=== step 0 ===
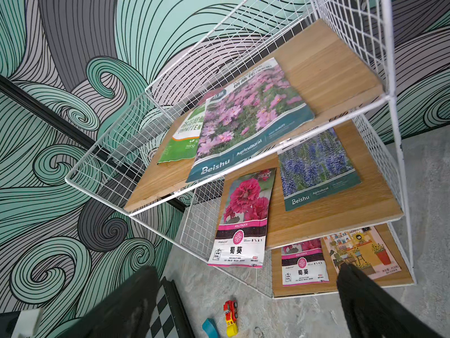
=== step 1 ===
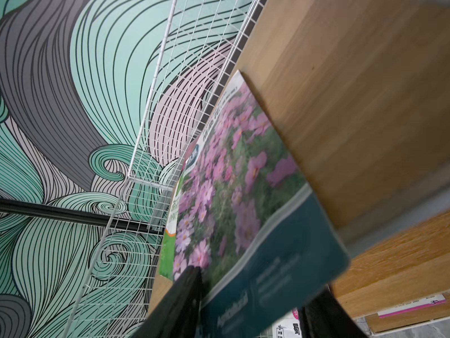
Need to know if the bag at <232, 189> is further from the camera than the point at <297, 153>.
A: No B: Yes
B
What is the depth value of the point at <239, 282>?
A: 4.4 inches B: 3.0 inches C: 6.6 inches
B
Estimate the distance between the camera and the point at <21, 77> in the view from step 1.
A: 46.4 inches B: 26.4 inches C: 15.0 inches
C
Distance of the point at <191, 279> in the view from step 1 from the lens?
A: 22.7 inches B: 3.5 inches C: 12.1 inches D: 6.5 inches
B
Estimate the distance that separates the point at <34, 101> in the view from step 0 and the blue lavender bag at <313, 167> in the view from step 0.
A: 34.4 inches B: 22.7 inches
A
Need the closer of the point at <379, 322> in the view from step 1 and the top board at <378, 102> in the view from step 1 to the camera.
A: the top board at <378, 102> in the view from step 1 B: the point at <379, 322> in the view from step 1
A
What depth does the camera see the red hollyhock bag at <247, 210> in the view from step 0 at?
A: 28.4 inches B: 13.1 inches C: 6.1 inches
B
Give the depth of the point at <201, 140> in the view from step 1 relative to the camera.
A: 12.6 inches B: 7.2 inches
B
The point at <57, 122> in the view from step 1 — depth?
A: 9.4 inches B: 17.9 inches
B
